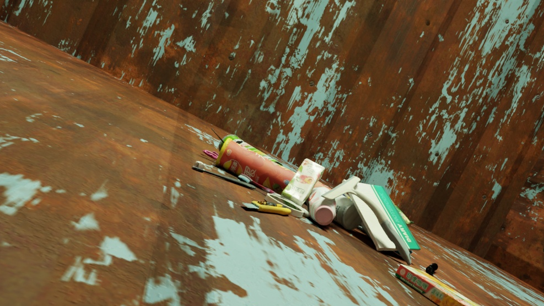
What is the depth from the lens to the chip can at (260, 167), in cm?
120.6
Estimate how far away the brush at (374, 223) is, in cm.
133.2
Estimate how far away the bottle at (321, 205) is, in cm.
113.5
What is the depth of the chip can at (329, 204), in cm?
131.6
